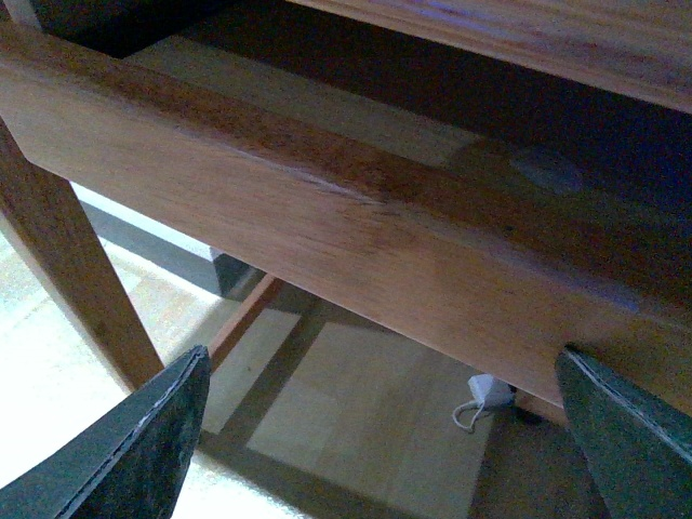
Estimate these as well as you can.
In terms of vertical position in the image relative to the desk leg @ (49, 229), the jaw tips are further down.
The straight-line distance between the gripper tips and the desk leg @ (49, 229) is 28.9 centimetres.
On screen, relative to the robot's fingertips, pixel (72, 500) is lower.
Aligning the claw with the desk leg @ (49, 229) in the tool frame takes 21.2 centimetres left and 5.6 centimetres down.
